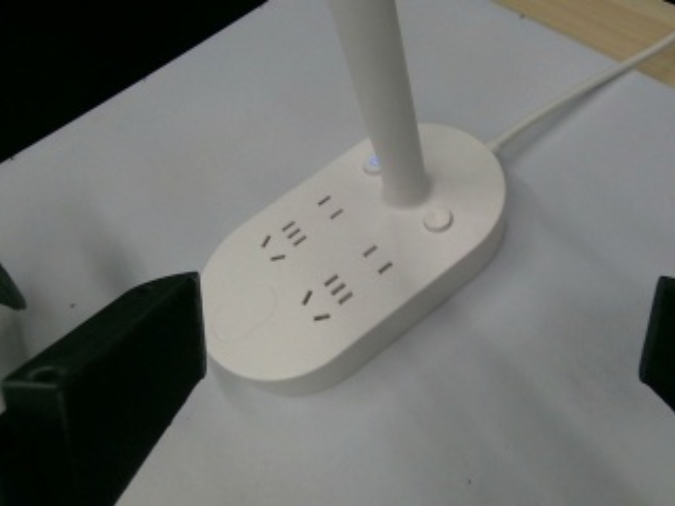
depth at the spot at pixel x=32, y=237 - 35.6cm.
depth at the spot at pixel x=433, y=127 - 26.3cm.
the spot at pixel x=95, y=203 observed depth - 35.6cm.
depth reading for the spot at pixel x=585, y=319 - 21.2cm.
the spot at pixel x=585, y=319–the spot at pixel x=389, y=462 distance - 11.5cm.
